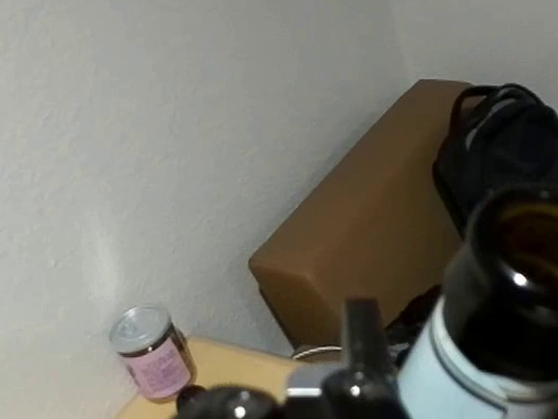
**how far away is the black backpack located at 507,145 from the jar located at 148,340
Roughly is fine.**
roughly 0.65 metres

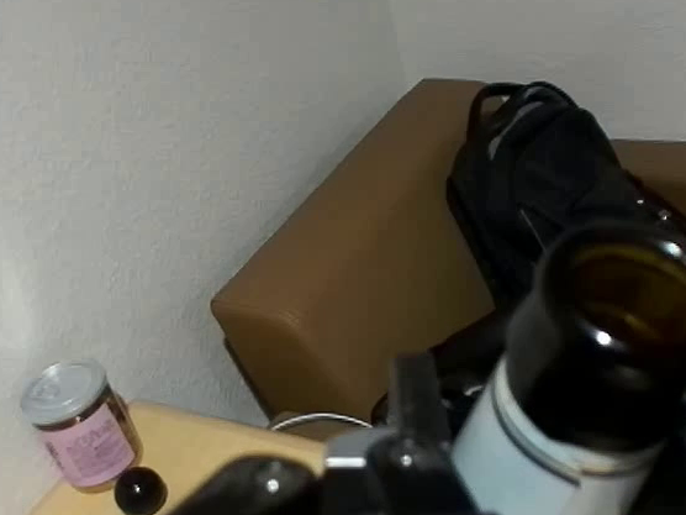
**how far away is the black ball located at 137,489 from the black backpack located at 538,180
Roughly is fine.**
roughly 0.61 metres

